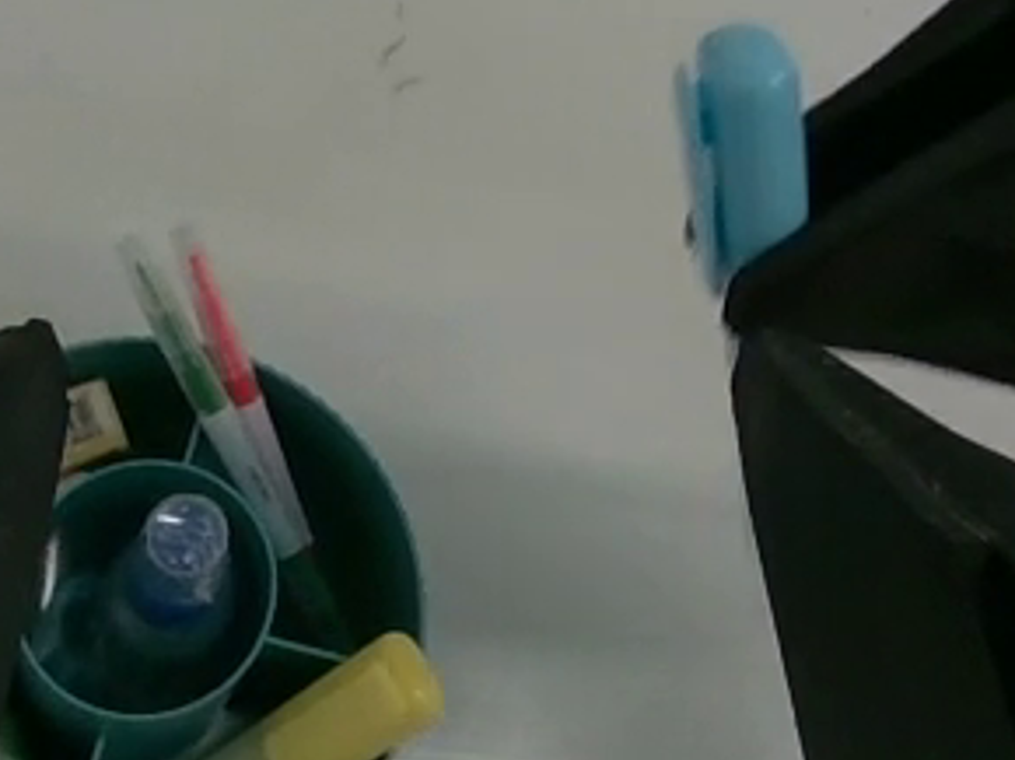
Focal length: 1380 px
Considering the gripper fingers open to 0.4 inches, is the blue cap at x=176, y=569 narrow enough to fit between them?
Nope
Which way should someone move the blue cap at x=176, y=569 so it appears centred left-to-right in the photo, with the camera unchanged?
Right
